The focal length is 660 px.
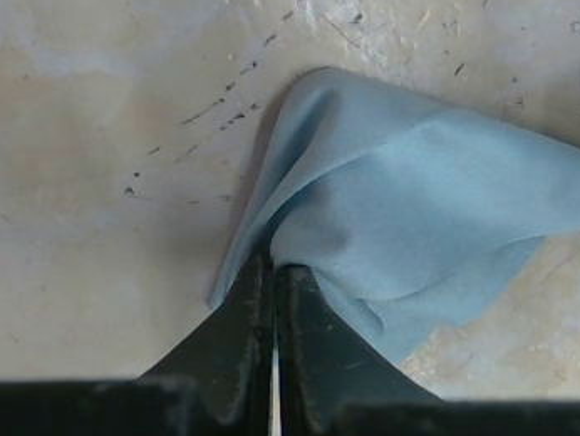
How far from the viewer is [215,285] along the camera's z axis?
6.03 inches

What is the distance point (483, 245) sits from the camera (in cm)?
15.4

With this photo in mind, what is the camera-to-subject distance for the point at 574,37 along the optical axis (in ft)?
0.521

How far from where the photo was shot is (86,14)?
0.406ft

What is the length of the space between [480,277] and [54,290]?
99mm

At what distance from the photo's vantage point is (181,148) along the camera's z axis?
0.456 feet

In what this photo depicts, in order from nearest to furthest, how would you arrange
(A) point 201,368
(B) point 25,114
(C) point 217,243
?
(A) point 201,368, (B) point 25,114, (C) point 217,243

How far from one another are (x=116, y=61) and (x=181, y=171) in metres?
0.027

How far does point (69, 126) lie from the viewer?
0.428 feet

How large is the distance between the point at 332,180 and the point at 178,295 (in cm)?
4.5

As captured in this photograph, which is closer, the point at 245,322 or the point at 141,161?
the point at 245,322

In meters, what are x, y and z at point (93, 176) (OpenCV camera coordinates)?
(-0.041, -0.009, 0.135)

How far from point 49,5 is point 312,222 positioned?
2.63 inches

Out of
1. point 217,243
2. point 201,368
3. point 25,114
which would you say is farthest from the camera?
point 217,243

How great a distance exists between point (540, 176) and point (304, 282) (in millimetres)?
64

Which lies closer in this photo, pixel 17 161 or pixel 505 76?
pixel 17 161

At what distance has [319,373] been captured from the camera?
8.3 centimetres

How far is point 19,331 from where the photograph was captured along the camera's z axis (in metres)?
0.143

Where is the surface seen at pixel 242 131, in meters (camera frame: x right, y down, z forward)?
(-0.010, -0.019, 0.142)

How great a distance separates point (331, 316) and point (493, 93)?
0.081m

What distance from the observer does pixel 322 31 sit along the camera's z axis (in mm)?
139

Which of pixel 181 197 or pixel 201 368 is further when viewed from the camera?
pixel 181 197

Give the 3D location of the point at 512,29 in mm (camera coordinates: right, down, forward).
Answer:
(52, -44, 153)
